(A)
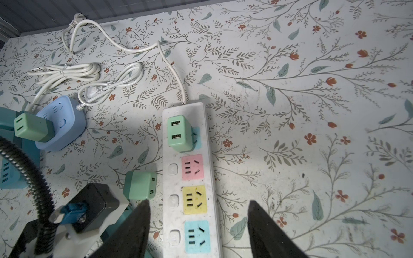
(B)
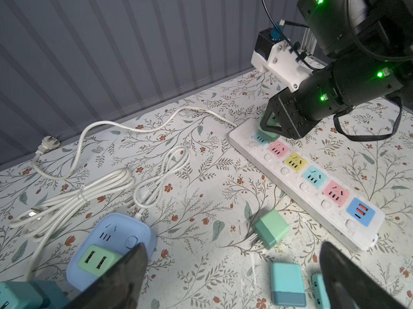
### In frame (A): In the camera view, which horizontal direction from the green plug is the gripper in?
right

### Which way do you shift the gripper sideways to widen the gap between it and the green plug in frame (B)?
left

